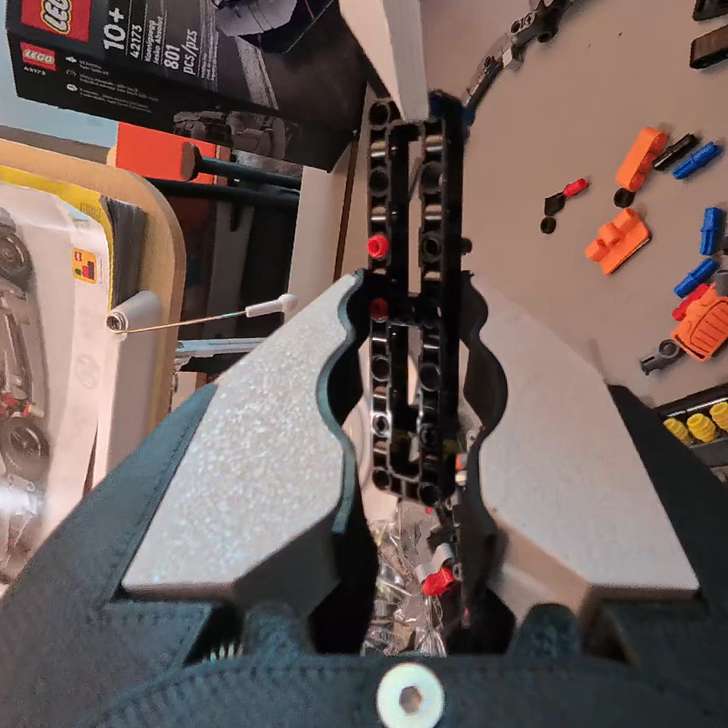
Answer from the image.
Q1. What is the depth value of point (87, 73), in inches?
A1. The camera is 16.0 in from point (87, 73).

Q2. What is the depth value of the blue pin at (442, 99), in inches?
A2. The camera is 4.6 in from the blue pin at (442, 99).

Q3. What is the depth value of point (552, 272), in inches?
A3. The camera is 9.4 in from point (552, 272).

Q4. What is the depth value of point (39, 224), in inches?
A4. The camera is 11.7 in from point (39, 224).

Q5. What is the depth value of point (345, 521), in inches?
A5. The camera is 2.9 in from point (345, 521).

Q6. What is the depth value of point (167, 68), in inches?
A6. The camera is 16.2 in from point (167, 68).

